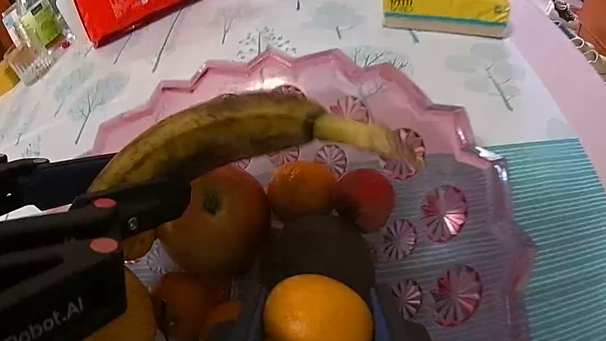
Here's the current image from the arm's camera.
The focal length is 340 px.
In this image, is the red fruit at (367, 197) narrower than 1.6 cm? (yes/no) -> No.
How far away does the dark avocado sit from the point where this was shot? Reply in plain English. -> I'd say 15.3 cm.
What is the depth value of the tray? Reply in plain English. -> The camera is 14.9 cm from the tray.
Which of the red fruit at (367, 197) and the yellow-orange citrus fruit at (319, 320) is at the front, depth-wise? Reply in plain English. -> It's the yellow-orange citrus fruit.
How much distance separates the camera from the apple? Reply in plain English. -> Maybe 17.0 cm.
